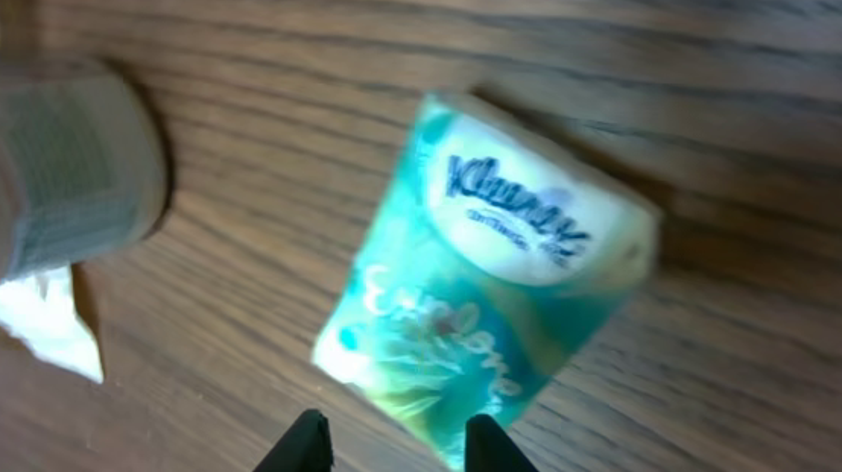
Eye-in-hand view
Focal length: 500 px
does the pack at 484,275 fall within 4.5 cm of gripper tips -> yes
